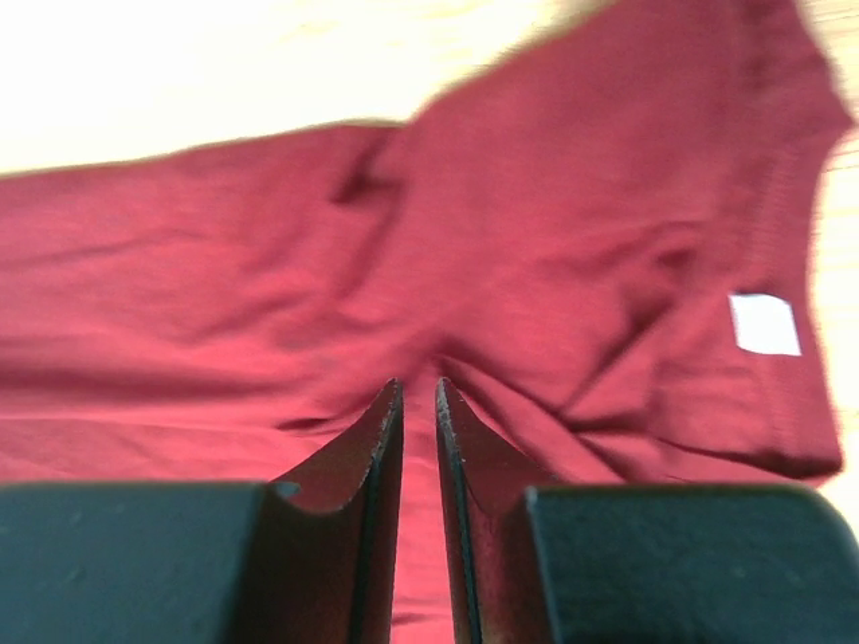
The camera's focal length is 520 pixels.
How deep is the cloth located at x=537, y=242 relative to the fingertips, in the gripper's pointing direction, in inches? 3.1 inches.
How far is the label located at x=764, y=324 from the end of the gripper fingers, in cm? 16.2 centimeters.
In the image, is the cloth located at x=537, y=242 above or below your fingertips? Above.
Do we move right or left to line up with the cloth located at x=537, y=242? Right.
